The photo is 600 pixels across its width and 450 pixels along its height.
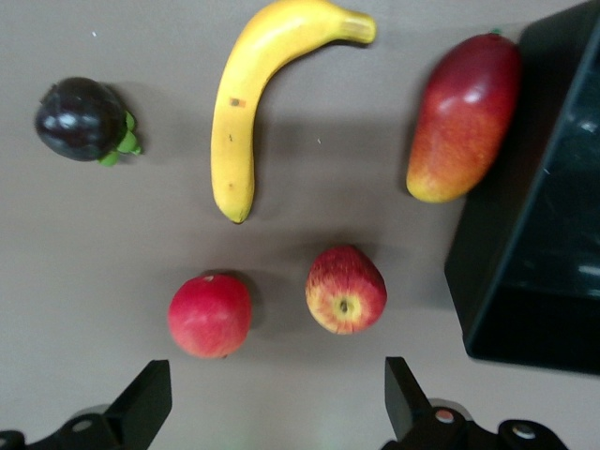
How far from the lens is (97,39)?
0.923 ft

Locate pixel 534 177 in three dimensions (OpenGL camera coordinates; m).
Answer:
(0.137, 0.030, -0.213)

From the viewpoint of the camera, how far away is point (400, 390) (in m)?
0.123

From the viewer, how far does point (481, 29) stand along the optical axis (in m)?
0.263

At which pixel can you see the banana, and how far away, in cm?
(247,103), 26.0 cm

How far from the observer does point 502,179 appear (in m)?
0.253

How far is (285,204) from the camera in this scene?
1.086 feet

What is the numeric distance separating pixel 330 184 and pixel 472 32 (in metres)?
0.155

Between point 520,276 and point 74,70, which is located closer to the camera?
point 74,70

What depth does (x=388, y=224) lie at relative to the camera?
333 millimetres

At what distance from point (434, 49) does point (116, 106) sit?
0.246 metres

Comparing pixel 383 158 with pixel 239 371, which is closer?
pixel 383 158

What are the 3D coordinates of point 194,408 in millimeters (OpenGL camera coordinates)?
(-139, -229, -461)

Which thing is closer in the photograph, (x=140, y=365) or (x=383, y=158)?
(x=383, y=158)

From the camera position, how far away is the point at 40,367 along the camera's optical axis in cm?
44.8

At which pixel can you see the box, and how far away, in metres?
[544, 216], 0.320 metres

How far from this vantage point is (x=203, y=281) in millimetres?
333

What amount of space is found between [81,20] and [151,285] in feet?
0.799

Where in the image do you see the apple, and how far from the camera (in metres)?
(344,289), 0.296 metres

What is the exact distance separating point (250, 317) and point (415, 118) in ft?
0.775
